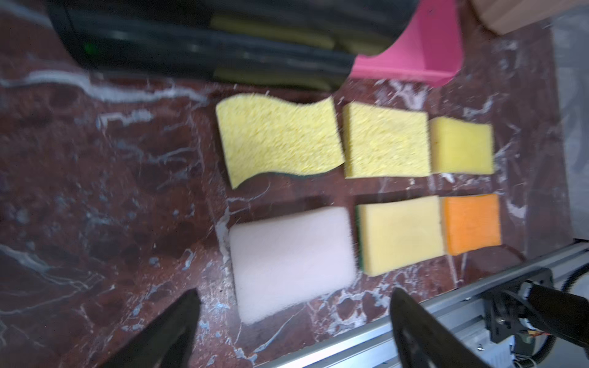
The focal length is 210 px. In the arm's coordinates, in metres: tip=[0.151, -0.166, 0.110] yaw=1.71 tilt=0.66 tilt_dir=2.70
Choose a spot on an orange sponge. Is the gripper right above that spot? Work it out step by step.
Orange sponge: at (471, 213)
Going straight down, the gripper lands at: (254, 256)
Gap right in the picture ≈ 0.301 m
Gap up in the picture ≈ 0.023 m
Picture right, in the arm's axes = (cos(yaw), sin(yaw)) = (cos(1.71), sin(1.71)) = (-0.139, 0.990)
Picture up, in the arm's axes = (-sin(yaw), cos(yaw)) = (-0.990, -0.139)
Move = gap right · picture right + gap up · picture up = 0.301 · (-0.139, 0.990) + 0.023 · (-0.990, -0.139) = (-0.065, 0.295) m
Target = tip + move = (0.151, -0.166) + (-0.065, 0.295) = (0.086, 0.129) m
Length of the move = √((-0.065)² + 0.295²) = 0.302 m
Lined up (within 0.02 m)? 0.302 ≥ 0.02, so no
